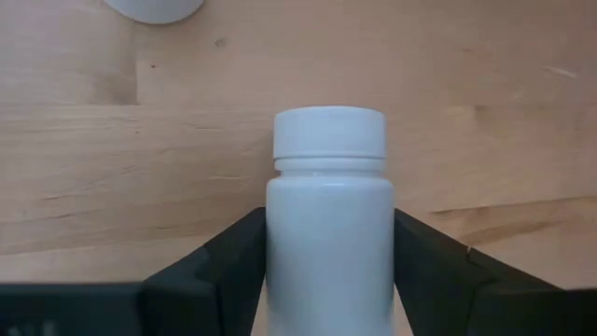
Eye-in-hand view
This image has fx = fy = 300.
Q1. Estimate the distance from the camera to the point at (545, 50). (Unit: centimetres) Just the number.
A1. 13.8

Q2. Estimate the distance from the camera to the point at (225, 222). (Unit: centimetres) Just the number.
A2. 11.1

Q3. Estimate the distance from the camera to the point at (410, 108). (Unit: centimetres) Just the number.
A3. 12.5

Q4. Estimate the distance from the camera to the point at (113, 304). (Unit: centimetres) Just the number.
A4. 3.6

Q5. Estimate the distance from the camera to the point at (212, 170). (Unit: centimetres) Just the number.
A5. 11.2

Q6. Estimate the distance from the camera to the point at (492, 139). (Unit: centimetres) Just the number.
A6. 13.1

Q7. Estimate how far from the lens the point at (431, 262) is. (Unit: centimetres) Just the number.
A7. 7.1

